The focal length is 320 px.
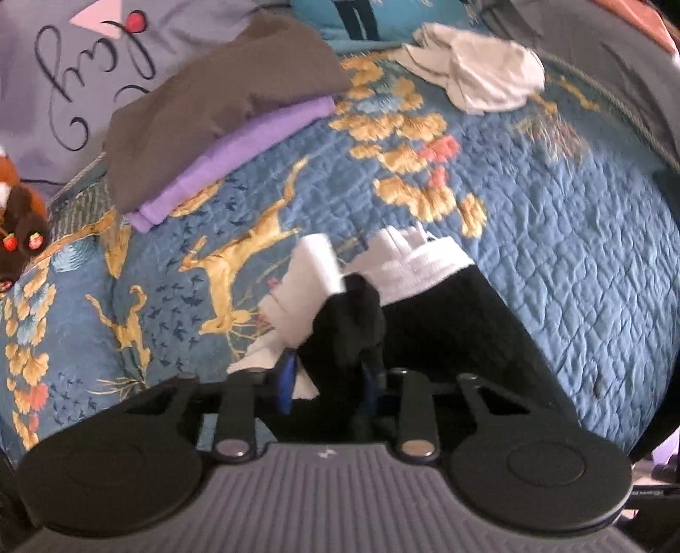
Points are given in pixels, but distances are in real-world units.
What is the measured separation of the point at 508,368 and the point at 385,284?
87mm

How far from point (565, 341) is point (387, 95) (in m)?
0.323

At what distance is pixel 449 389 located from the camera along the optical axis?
0.085 metres

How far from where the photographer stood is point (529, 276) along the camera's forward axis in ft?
0.687

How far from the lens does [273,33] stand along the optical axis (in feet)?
0.942

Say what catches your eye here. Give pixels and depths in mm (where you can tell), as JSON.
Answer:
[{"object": "plush toy", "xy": [17, 213]}, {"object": "white ribbed band", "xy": [425, 264]}, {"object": "blue quilted bedspread", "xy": [574, 255], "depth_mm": 209}, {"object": "lilac printed pillow", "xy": [64, 77]}, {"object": "crumpled white garment", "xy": [476, 72], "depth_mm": 275}]

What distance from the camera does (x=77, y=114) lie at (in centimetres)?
38.1

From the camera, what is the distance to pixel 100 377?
279 millimetres

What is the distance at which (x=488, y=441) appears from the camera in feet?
0.189

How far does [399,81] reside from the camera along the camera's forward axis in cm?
35.1

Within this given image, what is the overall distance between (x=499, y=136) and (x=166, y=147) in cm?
33.8

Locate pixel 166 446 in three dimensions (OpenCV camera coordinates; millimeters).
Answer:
(-35, 37, 57)

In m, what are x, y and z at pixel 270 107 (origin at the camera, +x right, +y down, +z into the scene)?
(-0.054, -0.164, 0.273)

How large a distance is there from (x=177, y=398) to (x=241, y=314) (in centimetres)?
16.9

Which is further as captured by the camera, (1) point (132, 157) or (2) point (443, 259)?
(1) point (132, 157)

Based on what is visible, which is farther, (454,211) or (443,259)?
(454,211)

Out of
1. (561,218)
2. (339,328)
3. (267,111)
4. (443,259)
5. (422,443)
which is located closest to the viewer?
(422,443)

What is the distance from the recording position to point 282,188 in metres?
0.289
